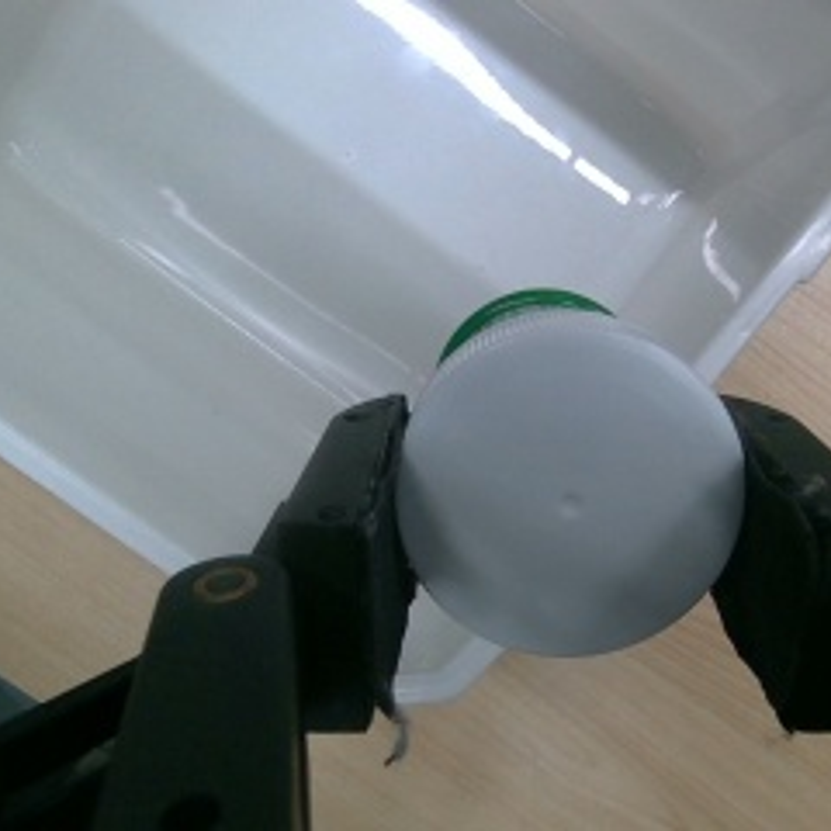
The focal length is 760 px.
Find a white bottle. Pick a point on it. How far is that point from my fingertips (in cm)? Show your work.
Where the fingertips would meet: pixel (556, 458), depth ≈ 11.2 cm
White bottle: pixel (573, 451), depth ≈ 8.8 cm
Forward = object depth - fingertip depth = 8.8 - 11.2 = -2.4 cm
Right of the fingertips ≈ 0.0 cm
Down from the fingertips ≈ -0.2 cm
Distance = √(forward² + right² + down²) = √((-2.4)² + 0.0² + (-0.2)²) = 2.4 cm
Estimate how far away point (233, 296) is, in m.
0.27
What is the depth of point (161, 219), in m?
0.27
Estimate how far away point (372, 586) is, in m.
0.07
